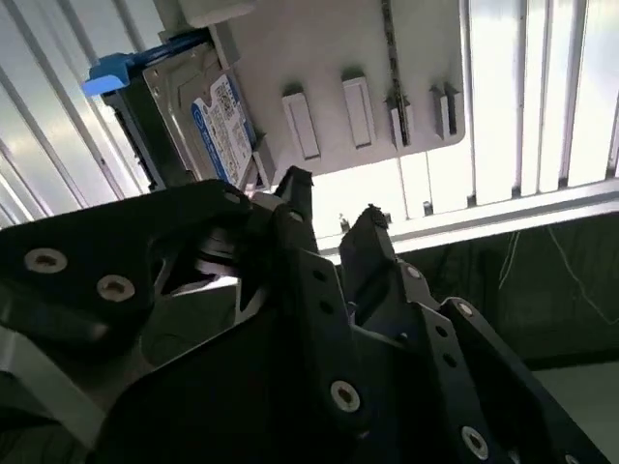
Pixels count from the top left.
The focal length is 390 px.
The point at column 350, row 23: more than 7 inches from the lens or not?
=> Yep
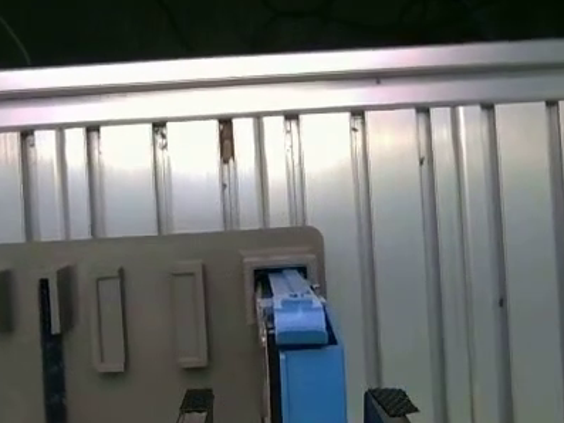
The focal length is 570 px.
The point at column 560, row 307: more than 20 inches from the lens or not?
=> Nope
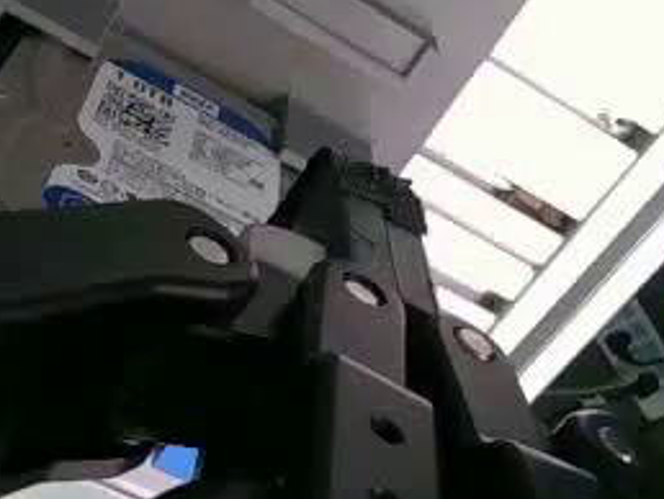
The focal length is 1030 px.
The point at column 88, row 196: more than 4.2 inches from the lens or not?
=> Yep
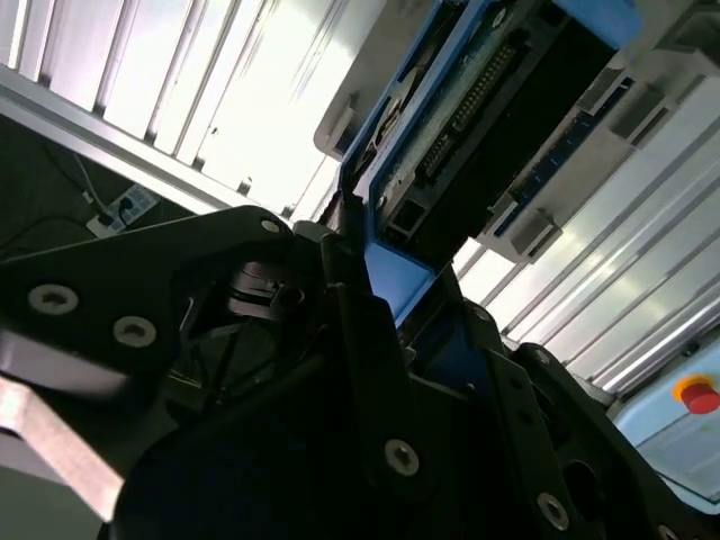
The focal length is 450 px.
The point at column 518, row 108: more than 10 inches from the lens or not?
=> Nope
